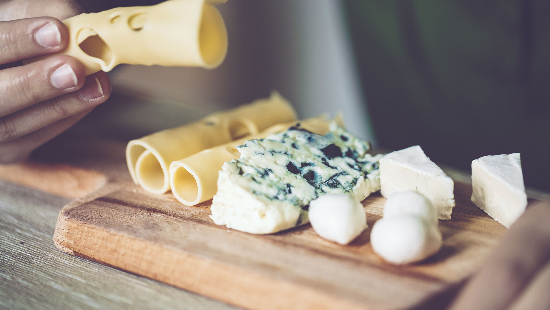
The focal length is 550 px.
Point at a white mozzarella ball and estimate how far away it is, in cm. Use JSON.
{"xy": [405, 239], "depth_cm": 21.7}
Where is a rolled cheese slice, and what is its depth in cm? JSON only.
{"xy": [200, 138], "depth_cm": 32.1}
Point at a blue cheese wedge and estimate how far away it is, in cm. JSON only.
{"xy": [291, 178], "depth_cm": 26.7}
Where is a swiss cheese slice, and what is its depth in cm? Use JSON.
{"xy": [212, 159], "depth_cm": 28.5}
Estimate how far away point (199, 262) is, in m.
0.229
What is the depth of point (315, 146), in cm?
29.6
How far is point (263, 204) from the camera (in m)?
0.243
